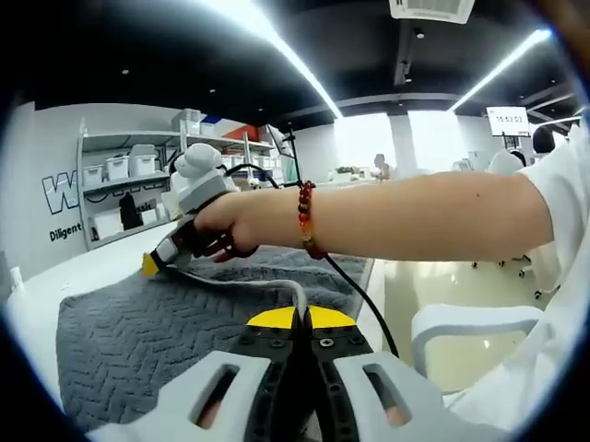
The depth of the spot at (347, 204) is 165 millimeters.
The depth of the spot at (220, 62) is 1873 millimeters.
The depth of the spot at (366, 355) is 58 millimeters.
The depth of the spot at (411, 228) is 142 millimeters.
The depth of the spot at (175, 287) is 211 millimeters.
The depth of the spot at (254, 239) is 193 millimeters.
